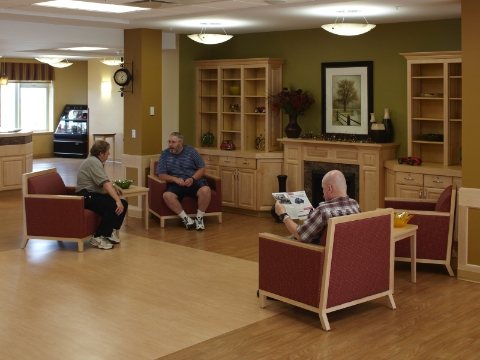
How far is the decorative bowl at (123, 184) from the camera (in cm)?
837.9
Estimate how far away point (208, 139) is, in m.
10.406
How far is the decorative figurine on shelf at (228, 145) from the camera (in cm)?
1006.2
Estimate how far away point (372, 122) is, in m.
8.906
